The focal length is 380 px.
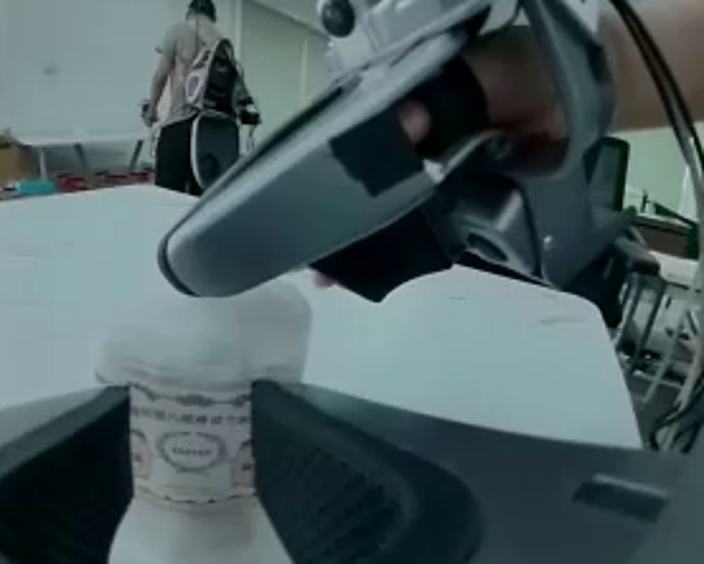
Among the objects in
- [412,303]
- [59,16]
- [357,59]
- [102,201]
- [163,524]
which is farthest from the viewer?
[59,16]

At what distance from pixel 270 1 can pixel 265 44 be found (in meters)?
0.48

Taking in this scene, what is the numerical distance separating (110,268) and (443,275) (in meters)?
0.33

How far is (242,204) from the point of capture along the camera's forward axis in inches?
4.35

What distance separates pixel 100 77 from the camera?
197.3 centimetres

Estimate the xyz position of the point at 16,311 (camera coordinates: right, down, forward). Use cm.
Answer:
(-22.7, 3.2, 20.1)

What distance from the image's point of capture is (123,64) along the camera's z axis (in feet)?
6.90

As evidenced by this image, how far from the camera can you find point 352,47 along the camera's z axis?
0.14 metres

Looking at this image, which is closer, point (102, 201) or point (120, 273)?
point (120, 273)

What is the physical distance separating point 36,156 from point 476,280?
6.963ft

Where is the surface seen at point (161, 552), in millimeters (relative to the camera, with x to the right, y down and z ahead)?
(-57, 100, 115)

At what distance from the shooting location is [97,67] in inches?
75.81

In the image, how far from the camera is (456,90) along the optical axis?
0.422ft

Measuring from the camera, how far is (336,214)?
120 mm

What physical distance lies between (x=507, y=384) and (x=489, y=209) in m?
0.15

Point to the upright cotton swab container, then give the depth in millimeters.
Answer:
(191, 438), 113 millimeters

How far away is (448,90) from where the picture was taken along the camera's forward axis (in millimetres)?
127

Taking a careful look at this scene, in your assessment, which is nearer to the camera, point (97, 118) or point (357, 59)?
point (357, 59)

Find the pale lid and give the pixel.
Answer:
[247, 323]
